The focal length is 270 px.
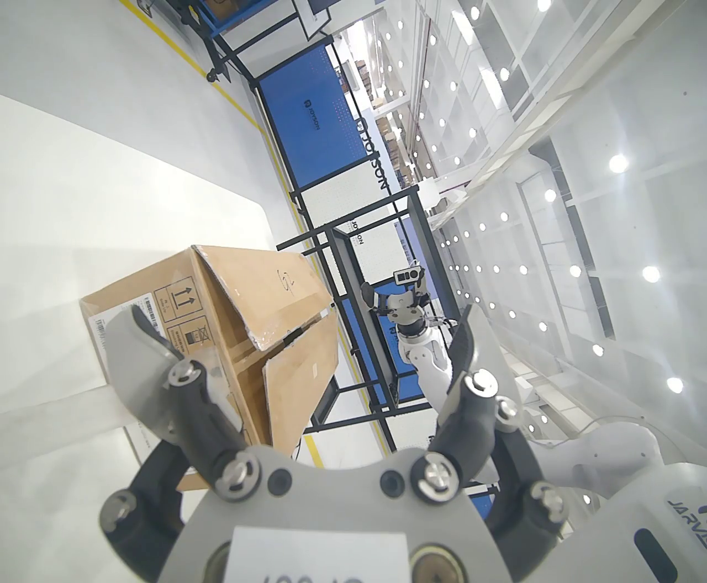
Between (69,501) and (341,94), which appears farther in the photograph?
(341,94)

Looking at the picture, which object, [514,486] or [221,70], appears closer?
[514,486]

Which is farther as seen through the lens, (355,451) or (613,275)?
(613,275)

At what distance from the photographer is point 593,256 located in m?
3.98

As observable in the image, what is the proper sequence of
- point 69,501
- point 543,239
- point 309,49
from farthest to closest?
point 543,239 > point 309,49 > point 69,501

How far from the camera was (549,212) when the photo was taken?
14.391ft

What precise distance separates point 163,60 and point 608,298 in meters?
6.11

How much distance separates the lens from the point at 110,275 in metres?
0.31

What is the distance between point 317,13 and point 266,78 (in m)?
1.10

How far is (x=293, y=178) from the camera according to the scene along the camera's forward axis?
327.0 cm

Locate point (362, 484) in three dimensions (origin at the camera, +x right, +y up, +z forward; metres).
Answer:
(0.005, -0.041, 0.056)

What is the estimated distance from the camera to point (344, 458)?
88.08 inches

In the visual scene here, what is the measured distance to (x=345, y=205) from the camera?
10.377 ft

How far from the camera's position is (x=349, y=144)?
3.04 metres

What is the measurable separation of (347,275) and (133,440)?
2.743 feet

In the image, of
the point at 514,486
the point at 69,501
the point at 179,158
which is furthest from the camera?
the point at 179,158

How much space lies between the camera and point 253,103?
10.089ft

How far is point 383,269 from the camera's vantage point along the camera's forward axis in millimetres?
3149

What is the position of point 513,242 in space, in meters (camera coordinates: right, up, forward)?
(3.504, 1.079, 5.144)

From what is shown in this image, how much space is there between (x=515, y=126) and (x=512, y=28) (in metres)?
1.32

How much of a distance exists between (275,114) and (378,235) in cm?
198.7

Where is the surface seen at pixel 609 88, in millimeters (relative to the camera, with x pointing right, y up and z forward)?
(3687, 2827, 3137)

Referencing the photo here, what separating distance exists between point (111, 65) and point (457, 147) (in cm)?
550.9
